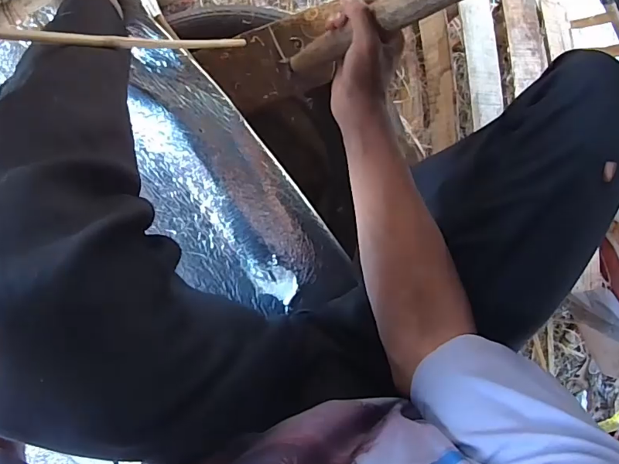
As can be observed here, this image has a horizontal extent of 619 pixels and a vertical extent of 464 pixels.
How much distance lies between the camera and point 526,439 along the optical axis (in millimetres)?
255

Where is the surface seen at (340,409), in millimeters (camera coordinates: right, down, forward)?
(30, 145, 370)

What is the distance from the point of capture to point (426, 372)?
0.358 m

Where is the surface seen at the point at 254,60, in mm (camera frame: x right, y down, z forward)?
(-78, -251, 660)

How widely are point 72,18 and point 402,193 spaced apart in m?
0.334

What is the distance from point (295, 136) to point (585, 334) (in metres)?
1.026

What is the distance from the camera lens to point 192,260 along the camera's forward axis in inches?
22.24

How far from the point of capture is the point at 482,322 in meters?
0.392

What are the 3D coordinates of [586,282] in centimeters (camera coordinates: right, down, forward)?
(59.6, 13.5, 89.4)

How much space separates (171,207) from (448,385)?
37.4 cm

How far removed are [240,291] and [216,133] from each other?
0.195 m

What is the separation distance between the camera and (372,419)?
1.270 ft

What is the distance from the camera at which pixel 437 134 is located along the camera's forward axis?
33.43 inches

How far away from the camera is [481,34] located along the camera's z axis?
2.630ft

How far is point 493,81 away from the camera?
0.811m

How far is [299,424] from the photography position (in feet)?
1.137
